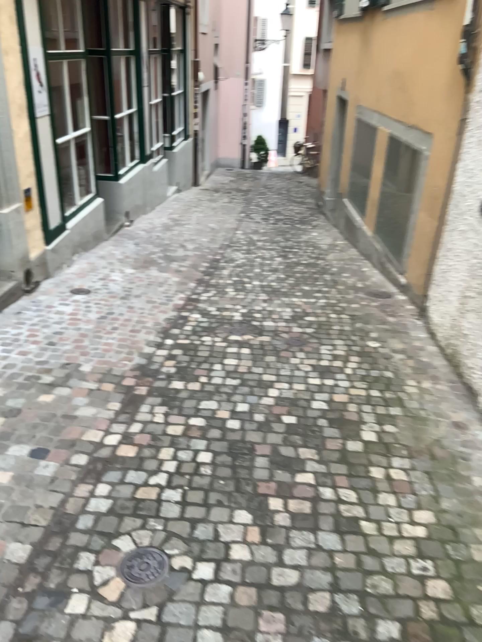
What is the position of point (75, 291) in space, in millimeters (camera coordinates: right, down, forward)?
(-1428, -200, 4664)

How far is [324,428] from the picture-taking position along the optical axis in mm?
2918

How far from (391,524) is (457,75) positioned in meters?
3.26

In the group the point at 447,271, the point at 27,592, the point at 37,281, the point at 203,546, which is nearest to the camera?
the point at 27,592

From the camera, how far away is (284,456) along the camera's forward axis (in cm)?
267

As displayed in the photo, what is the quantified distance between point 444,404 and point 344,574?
157 cm

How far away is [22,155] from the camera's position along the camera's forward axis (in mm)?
4332

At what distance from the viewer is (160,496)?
2344mm

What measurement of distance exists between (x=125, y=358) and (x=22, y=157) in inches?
78.3

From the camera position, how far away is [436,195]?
4090mm

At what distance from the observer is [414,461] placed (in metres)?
2.66

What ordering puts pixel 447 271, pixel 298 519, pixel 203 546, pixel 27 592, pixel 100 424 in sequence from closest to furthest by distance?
pixel 27 592, pixel 203 546, pixel 298 519, pixel 100 424, pixel 447 271

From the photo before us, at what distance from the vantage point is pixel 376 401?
127 inches

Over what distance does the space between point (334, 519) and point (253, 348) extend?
1742 millimetres

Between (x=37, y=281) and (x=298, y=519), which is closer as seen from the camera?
(x=298, y=519)

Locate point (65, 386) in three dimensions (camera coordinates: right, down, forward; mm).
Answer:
(-1032, 427, 3178)

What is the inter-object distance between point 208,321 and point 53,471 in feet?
6.78

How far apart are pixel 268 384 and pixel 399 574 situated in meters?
1.54

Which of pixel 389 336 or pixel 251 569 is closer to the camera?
pixel 251 569

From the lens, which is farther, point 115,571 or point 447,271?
point 447,271

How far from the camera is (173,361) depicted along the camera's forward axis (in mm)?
3607

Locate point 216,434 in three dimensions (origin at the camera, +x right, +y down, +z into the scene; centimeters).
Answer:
(-13, 63, 284)

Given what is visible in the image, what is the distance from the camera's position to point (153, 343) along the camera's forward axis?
384 cm
